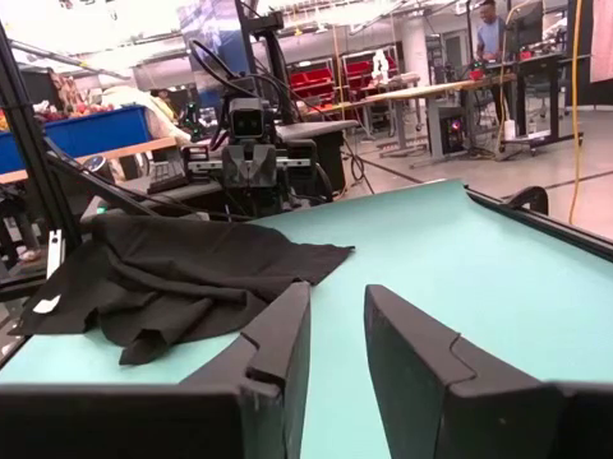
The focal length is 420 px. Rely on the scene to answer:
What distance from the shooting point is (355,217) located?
0.76 m

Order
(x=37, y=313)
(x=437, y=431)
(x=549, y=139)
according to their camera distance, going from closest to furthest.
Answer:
(x=437, y=431), (x=37, y=313), (x=549, y=139)

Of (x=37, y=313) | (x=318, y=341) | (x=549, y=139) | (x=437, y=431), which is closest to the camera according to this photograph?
(x=437, y=431)

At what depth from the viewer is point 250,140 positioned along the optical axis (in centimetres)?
57.6

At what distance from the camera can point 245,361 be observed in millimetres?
64

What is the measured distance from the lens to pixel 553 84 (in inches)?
147.67

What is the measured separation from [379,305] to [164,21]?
4.76 meters

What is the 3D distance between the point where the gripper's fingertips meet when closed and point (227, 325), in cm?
38.6

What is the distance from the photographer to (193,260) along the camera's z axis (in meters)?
0.61

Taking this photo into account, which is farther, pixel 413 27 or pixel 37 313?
pixel 413 27

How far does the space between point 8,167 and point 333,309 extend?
1.60 metres

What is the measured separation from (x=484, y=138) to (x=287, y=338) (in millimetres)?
4343

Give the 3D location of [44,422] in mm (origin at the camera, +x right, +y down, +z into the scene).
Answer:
(-22, 16, 34)

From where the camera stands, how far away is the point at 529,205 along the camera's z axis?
24.64 inches

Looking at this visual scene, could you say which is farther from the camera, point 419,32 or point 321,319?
point 419,32

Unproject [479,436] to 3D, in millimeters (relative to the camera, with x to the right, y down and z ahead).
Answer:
(22, 27, 54)

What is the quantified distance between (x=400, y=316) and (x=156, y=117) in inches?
86.16

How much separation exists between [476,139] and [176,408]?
4.38 m

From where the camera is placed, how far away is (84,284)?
603mm

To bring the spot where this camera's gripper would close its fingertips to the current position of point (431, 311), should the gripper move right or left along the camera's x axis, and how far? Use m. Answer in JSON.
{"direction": "right", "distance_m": 0.118}

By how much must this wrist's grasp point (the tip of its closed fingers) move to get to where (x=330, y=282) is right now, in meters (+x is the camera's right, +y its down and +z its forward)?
(0.022, 0.049, 0.421)

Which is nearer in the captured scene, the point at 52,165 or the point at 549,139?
the point at 52,165

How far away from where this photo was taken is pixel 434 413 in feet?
0.22

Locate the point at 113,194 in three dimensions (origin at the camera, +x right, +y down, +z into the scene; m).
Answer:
(-0.343, -0.062, 0.722)

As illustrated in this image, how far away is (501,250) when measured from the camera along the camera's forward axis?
52.3 centimetres

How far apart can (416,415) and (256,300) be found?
442 millimetres

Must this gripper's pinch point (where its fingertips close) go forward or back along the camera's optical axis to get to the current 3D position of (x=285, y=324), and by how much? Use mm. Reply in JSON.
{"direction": "back", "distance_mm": 30}
